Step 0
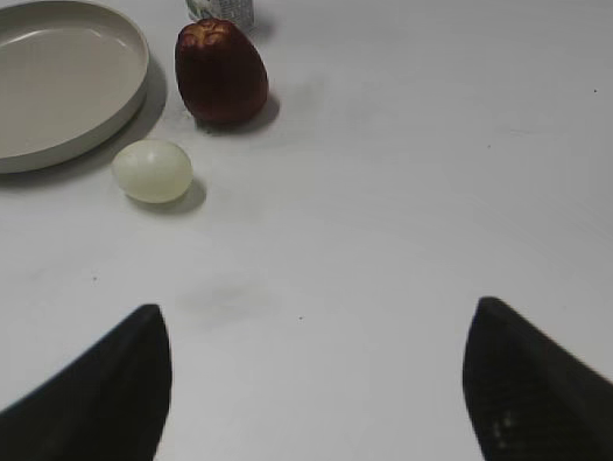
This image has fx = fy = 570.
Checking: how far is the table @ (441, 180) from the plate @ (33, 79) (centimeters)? approx. 34.7 cm
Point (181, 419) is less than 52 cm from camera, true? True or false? true
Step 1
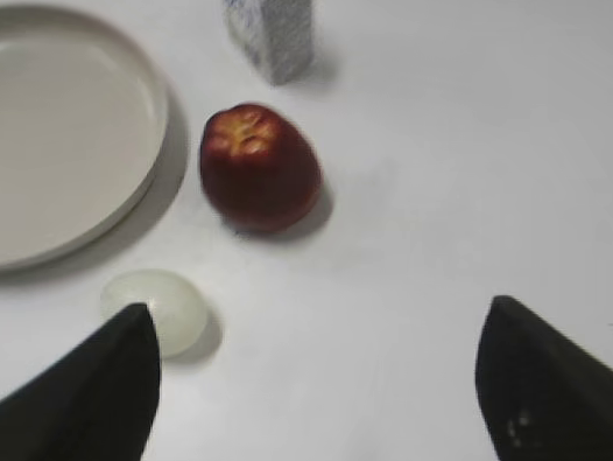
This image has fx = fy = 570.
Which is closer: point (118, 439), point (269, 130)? point (118, 439)
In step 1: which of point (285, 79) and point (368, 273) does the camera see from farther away point (285, 79)
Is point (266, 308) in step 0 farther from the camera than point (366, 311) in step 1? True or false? true
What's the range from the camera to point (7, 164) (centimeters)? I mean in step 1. approx. 33.5 cm
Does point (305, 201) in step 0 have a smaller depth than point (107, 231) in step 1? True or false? false
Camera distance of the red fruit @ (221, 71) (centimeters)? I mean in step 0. approx. 41.0 cm
